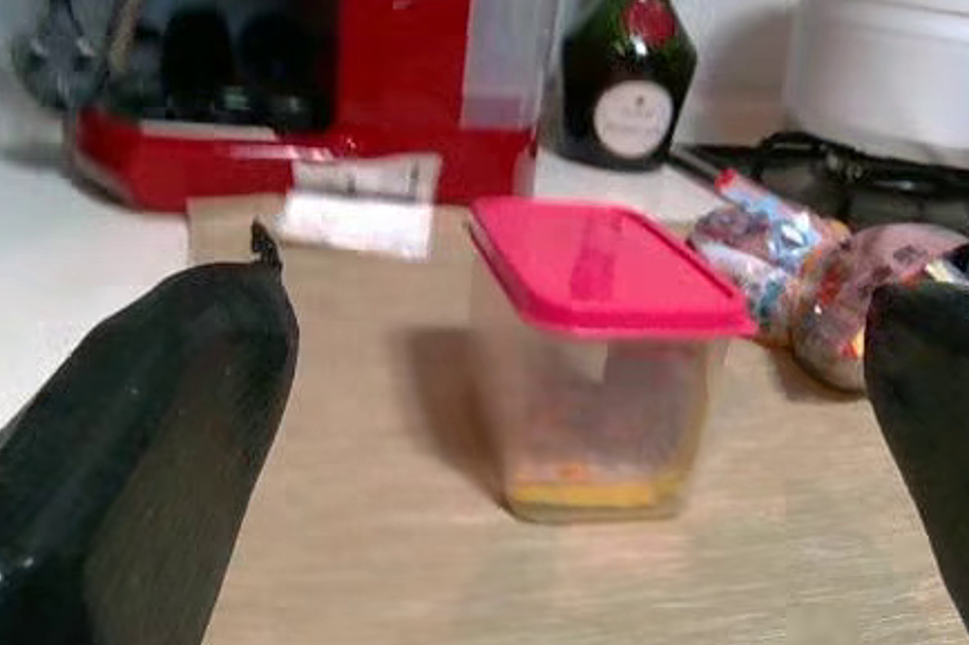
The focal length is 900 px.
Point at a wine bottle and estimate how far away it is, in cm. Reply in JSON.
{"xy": [626, 63], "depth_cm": 62.3}
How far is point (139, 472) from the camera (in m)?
0.063
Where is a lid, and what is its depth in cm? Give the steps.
Location: (581, 268)
Edges: (487, 261), (723, 280)
Apparent span = √((723 - 487)² + (280 - 261)²) = 237 px
Physical span ≈ 6.6 cm
Distance = focal length × physical span / apparent span = 900 × 6.6 / 237 = 25.1 cm
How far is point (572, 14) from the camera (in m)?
0.715
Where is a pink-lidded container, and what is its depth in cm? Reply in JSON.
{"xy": [601, 324], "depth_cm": 22.4}
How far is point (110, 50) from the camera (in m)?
0.439
